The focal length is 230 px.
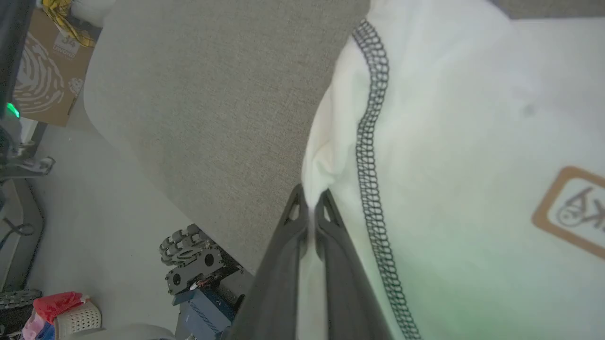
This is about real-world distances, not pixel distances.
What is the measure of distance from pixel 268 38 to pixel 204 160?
0.405ft

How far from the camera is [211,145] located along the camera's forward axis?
0.217 meters

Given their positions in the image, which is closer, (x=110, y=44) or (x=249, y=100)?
(x=249, y=100)

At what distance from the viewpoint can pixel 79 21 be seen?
1.039m

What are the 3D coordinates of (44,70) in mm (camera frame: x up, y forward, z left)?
(496, 1084, 1286)

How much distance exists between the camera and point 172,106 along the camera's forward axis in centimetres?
25.2

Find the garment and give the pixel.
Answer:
(472, 142)

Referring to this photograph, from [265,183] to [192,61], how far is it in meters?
0.166

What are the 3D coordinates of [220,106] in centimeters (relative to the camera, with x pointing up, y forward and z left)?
(5.8, 21.5, 7.5)

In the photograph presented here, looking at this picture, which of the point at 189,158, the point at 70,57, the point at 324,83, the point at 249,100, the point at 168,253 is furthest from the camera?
the point at 70,57

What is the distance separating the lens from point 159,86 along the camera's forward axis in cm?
26.9

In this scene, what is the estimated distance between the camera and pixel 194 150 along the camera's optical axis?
0.751 ft

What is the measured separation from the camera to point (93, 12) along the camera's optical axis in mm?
1030

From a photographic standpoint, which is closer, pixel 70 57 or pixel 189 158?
pixel 189 158

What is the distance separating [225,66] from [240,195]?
0.406 feet

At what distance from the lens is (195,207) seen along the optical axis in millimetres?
226

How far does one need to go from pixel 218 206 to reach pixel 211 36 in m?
0.173

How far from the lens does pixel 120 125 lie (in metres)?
0.303
